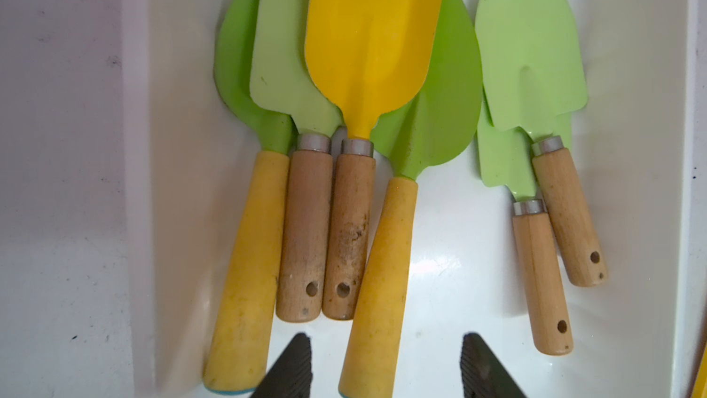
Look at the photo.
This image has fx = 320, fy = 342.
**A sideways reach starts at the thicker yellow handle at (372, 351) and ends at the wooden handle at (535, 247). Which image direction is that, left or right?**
right

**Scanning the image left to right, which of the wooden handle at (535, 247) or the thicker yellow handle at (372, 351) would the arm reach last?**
the wooden handle

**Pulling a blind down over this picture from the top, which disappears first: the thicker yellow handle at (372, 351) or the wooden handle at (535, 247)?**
the wooden handle

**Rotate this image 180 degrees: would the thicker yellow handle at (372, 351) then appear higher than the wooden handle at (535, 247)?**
yes

